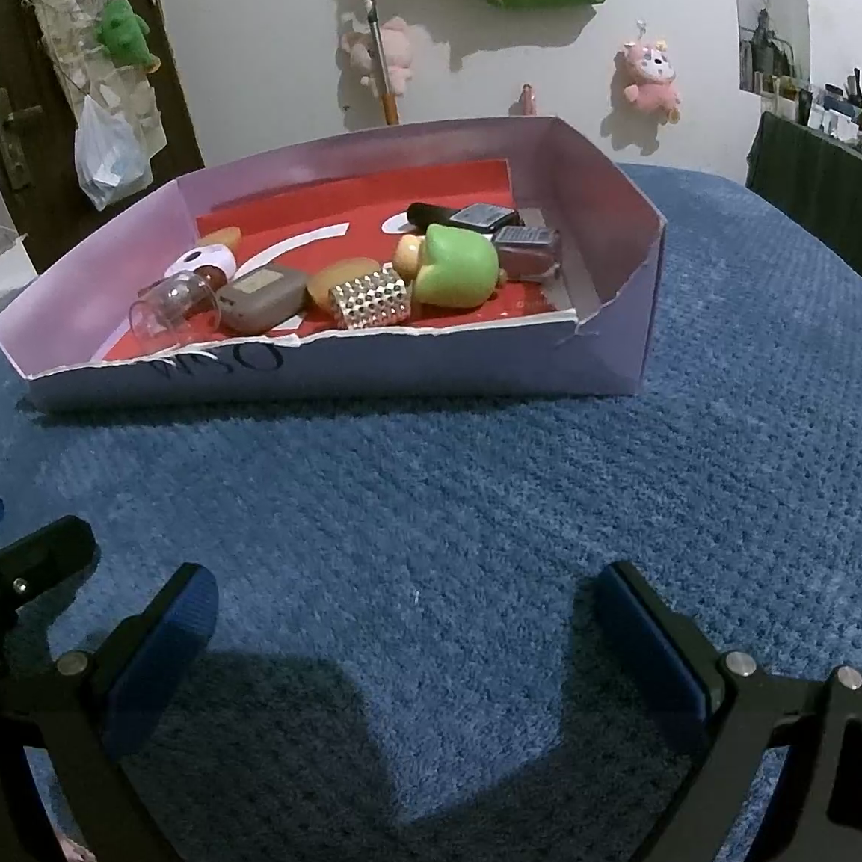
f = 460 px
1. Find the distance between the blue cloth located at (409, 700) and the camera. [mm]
99 mm
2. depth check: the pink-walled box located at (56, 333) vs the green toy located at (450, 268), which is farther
the pink-walled box
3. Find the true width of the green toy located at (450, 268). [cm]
5.0 cm
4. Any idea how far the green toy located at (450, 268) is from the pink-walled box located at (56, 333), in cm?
23.9 cm
